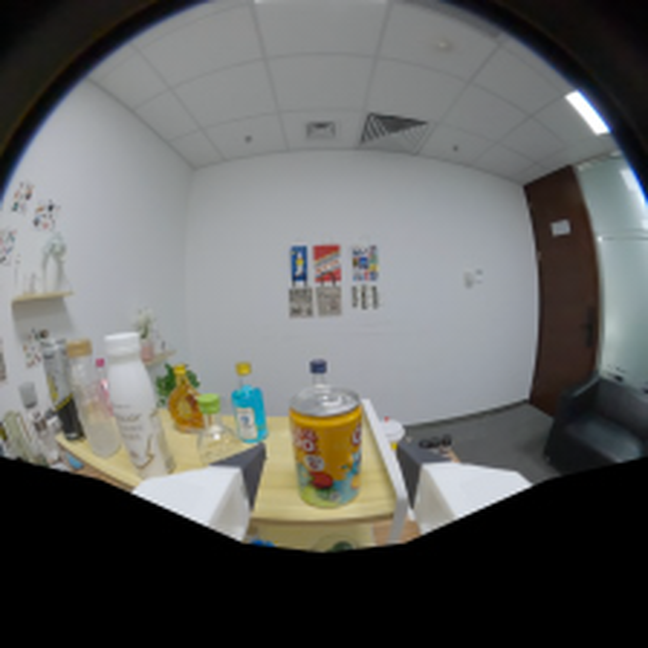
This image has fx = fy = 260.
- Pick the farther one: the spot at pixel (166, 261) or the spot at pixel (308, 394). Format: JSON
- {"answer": "spot at pixel (166, 261)"}
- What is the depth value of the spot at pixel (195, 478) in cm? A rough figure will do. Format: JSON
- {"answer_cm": 8}
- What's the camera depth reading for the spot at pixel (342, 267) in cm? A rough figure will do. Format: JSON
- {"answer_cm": 196}
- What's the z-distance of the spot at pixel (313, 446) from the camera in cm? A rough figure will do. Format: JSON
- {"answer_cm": 16}
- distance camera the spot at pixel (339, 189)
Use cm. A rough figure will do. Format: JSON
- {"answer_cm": 190}
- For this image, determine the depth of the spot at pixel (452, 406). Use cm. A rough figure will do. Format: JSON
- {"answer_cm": 209}
